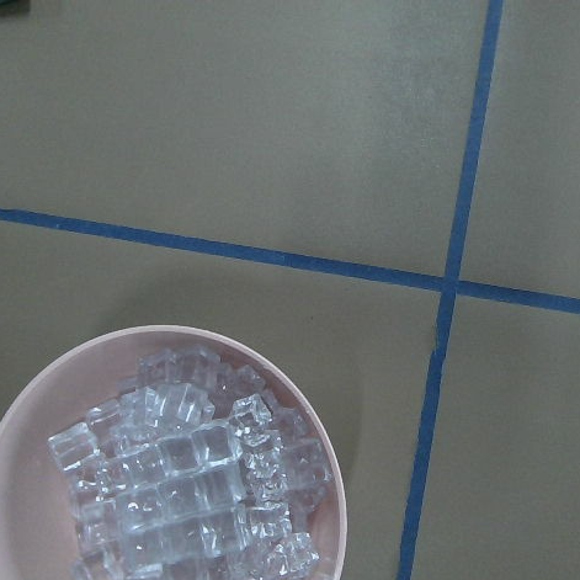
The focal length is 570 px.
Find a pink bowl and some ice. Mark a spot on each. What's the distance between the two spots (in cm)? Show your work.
Pink bowl: at (26, 547), depth ≈ 33.4 cm
Ice: at (73, 443), depth ≈ 35.5 cm
Gap across the image ≈ 5.9 cm
Depth gap = 35.5 − 33.4 = 2.1 cm
Straight-line distance = √(gap across the image² + depth gap²) = √(5.9² + 2.1²) = 6.3 cm
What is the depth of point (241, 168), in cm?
41.7
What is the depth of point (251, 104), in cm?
42.1
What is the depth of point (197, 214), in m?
0.42
